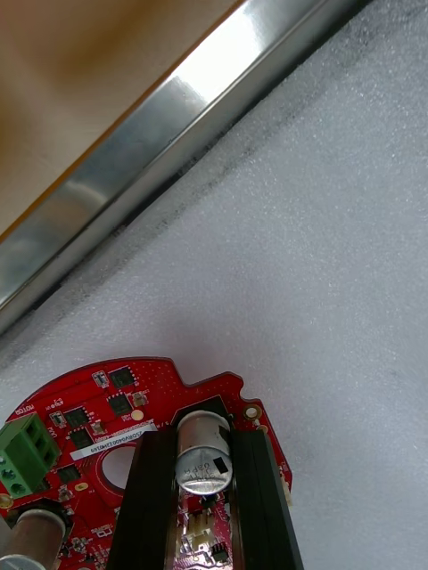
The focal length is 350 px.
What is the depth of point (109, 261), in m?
0.115
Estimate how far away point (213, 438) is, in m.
0.101
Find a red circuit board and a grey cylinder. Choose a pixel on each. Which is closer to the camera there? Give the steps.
Red circuit board: pixel (93, 508), depth ≈ 12.2 cm
Grey cylinder: pixel (204, 451), depth ≈ 9.7 cm
Depths: 9.7 < 12.2
Closer: grey cylinder
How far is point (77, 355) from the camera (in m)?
0.125
